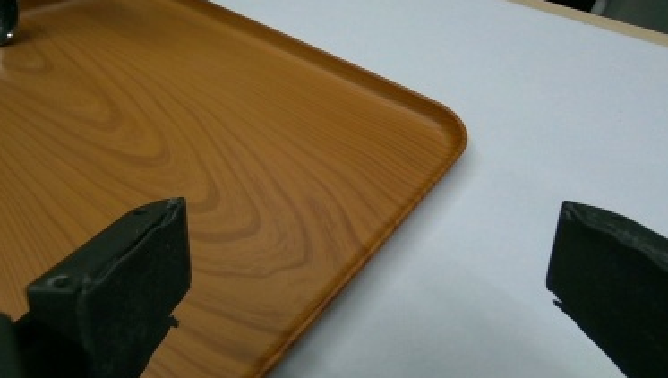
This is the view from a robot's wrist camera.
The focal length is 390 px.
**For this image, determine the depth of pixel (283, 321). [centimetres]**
16

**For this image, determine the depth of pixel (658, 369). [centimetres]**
7

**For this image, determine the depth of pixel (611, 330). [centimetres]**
7

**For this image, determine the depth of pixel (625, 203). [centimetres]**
22

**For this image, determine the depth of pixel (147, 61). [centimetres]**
29

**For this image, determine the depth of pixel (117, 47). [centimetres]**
30

